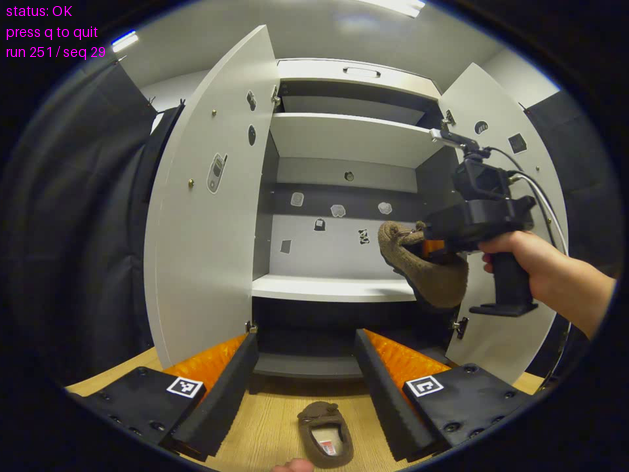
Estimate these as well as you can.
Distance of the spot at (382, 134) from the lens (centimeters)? 50.6
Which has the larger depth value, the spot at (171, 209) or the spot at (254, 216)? spot at (254, 216)
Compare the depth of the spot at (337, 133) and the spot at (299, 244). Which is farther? spot at (299, 244)
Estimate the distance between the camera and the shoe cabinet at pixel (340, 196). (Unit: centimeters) 67.7
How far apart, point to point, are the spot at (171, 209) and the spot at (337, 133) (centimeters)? 53.5
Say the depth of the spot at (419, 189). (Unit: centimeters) 65.4
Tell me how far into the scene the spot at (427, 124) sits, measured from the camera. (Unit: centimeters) 53.4
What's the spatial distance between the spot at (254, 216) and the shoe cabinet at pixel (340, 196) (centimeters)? 36.3
